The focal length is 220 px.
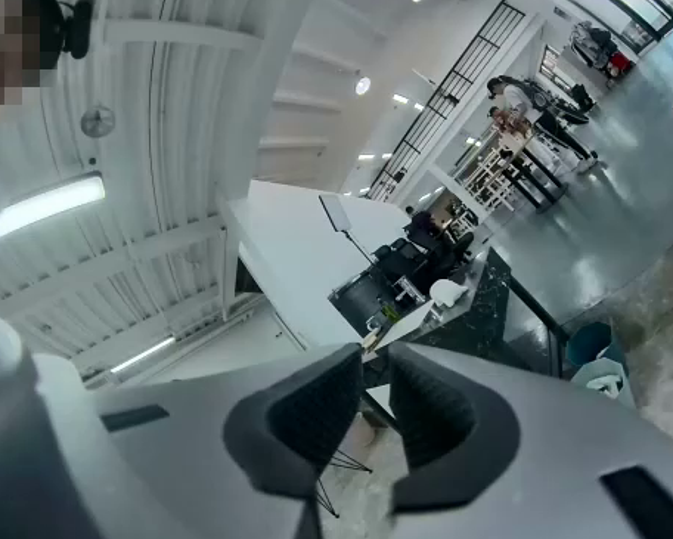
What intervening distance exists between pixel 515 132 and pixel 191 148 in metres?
3.651

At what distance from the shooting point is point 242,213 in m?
2.284

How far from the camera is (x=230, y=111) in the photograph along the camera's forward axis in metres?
1.542

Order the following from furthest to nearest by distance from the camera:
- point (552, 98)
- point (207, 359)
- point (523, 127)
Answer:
point (207, 359) → point (523, 127) → point (552, 98)

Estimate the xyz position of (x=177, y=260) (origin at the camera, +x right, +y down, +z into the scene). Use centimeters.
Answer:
(-223.9, -6.1, 288.9)

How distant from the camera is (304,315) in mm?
2128

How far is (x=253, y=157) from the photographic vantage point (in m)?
1.958

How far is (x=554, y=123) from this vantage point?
1431mm

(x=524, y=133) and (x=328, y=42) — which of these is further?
(x=328, y=42)

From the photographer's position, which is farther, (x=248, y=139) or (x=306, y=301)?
(x=306, y=301)

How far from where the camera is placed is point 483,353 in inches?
23.87

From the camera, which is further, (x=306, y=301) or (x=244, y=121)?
(x=306, y=301)

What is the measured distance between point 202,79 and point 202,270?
292.0 centimetres

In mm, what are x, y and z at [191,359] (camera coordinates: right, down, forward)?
(-3127, 1985, 4416)

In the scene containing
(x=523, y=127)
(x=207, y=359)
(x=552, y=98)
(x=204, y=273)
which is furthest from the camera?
(x=207, y=359)

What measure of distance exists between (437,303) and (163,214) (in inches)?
105.49

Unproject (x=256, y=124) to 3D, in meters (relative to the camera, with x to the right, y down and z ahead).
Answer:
(-0.732, -1.207, 1.645)

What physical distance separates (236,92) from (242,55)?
0.992 ft

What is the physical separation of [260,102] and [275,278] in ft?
5.201

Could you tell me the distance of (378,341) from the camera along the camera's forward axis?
1316mm

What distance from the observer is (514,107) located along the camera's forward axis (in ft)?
5.336

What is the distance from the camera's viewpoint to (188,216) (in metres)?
2.371

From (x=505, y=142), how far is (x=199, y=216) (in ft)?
13.039
